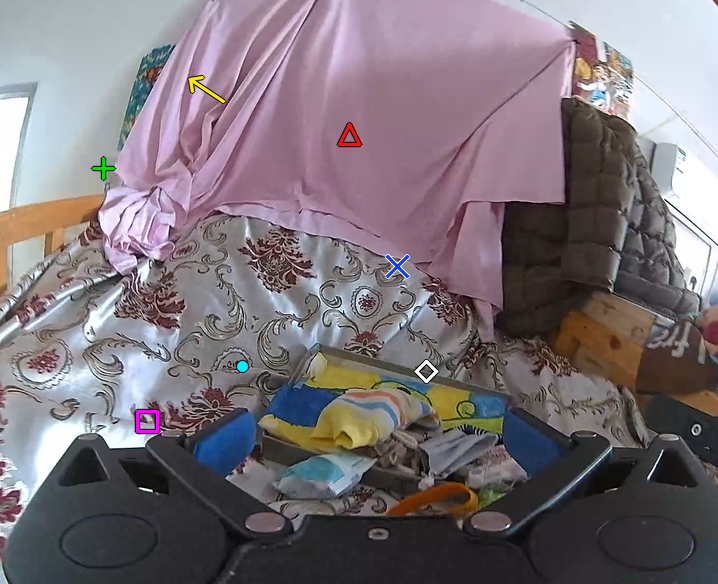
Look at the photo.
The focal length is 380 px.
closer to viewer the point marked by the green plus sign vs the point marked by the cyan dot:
point marked by the cyan dot
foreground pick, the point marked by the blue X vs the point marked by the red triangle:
point marked by the blue X
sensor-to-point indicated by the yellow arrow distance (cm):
96.7
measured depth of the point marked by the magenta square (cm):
35.7
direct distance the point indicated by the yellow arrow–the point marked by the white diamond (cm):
106.5
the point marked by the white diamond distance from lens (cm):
69.0
